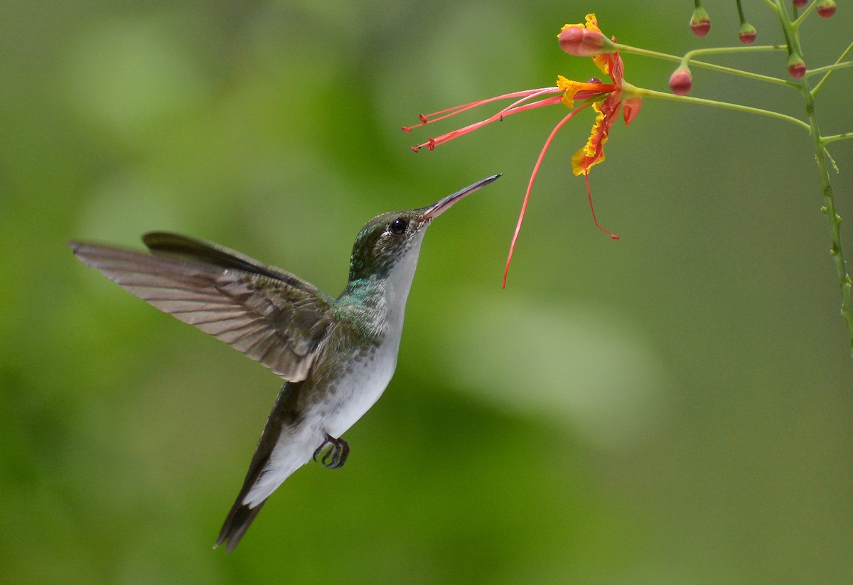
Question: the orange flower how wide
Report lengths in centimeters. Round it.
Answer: Roughly 4 cm

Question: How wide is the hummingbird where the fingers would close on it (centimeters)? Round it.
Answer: Roughly 8 cm

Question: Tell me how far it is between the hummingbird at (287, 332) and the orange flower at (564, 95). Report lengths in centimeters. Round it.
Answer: Roughly 9 cm

